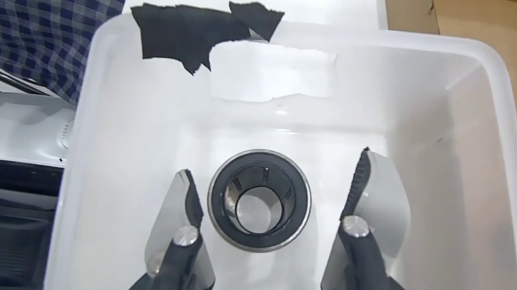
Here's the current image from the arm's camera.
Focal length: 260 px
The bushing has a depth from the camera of 123 millimeters.
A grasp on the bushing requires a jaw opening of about 49 millimeters.
